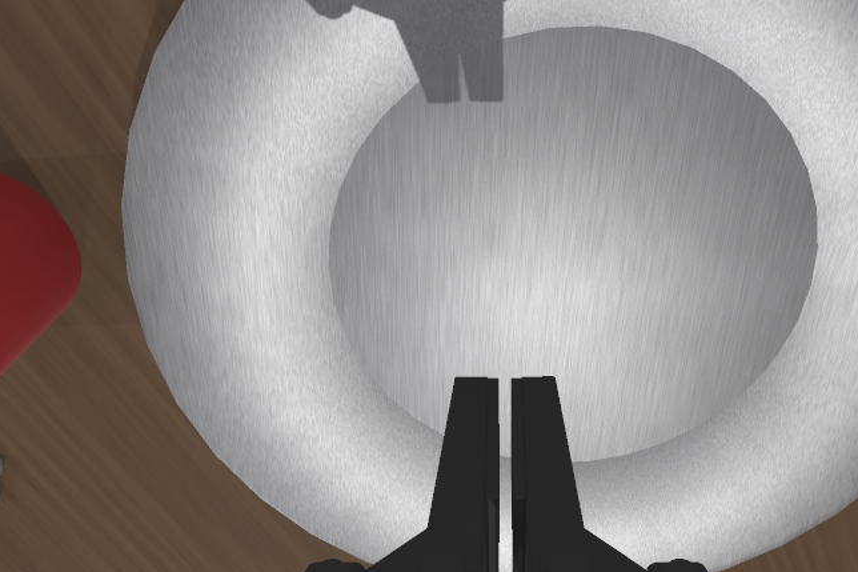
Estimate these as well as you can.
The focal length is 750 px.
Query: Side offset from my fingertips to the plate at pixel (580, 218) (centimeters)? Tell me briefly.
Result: Something like 2 cm right.
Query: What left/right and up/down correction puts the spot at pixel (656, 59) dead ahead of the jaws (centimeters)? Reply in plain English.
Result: 4 cm right and 5 cm up to line up with the spot at pixel (656, 59).
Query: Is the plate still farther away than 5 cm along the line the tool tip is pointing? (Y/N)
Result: Y
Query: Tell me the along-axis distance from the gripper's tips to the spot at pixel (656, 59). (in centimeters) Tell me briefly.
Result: Still 8 cm.
